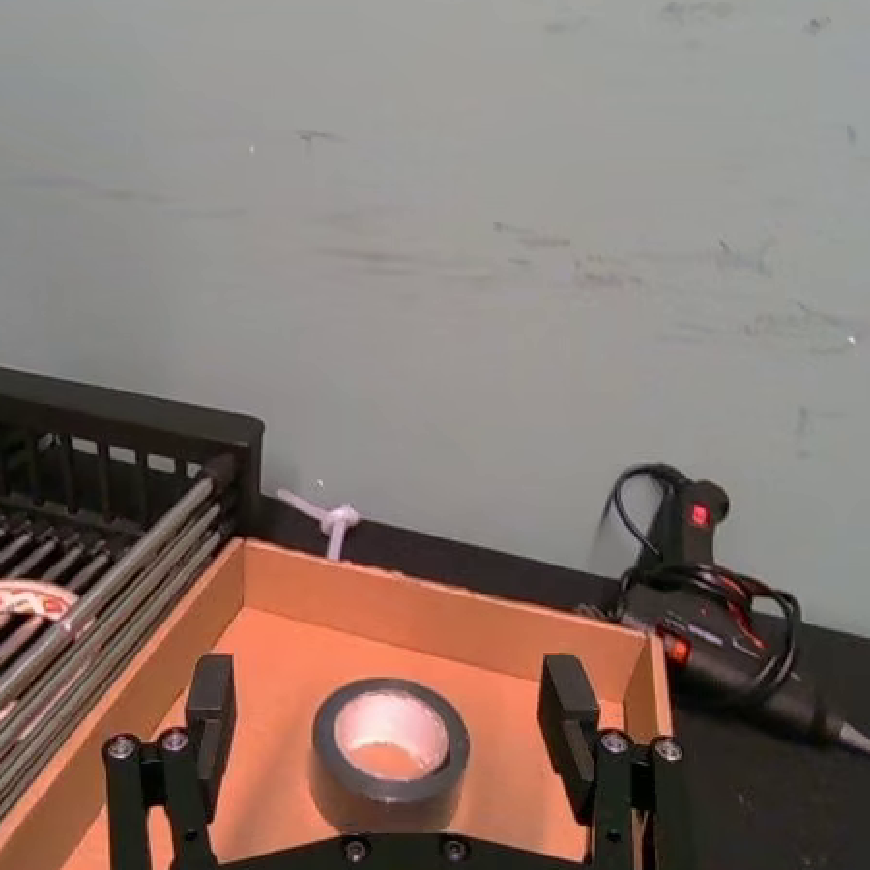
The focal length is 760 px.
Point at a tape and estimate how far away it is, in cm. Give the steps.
Pixel: (389, 739)
Opposite edges: (314, 755), (466, 755)
Span in the image = 466 - 314 = 152 px
Real span ≈ 5.6 cm
Distance from the camera = focal length × real span / span in the image = 760 × 5.6 / 152 = 28.0 cm
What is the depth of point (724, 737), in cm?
32.9
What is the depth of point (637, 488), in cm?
42.2
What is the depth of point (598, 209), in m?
0.370
